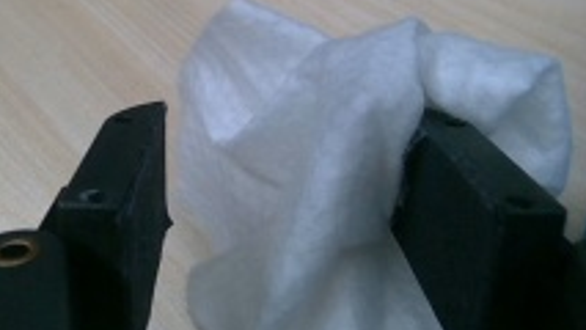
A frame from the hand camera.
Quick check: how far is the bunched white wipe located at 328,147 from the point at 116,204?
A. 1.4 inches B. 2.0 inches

A

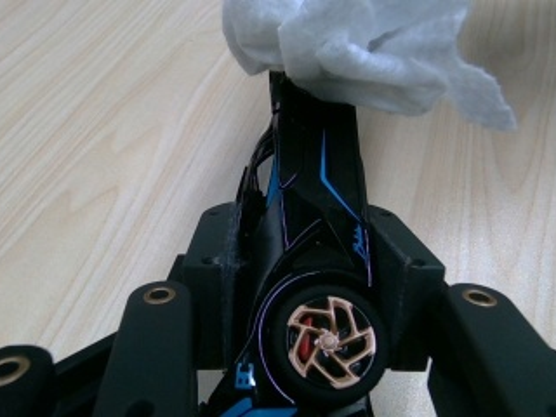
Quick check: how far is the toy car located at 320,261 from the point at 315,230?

0.3 inches.

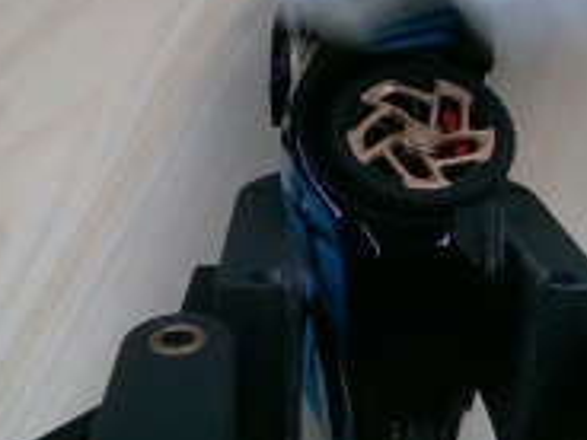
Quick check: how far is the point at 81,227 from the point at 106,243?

0.3 inches.

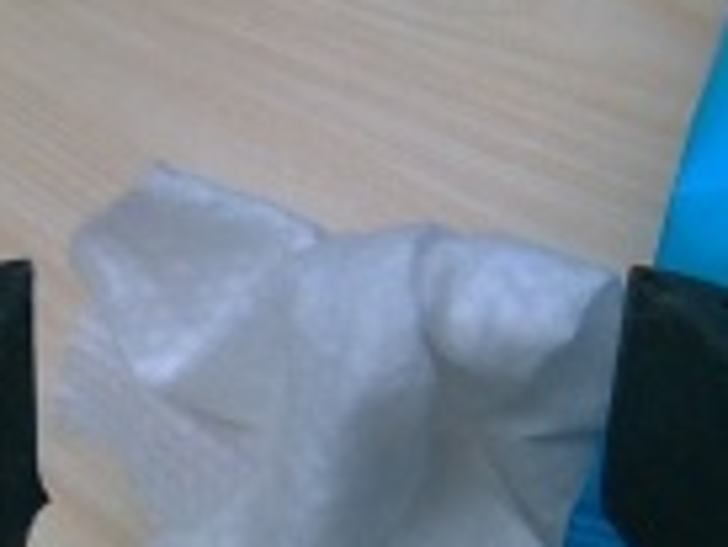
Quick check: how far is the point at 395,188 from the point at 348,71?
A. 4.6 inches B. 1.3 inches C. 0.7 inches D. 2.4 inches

B

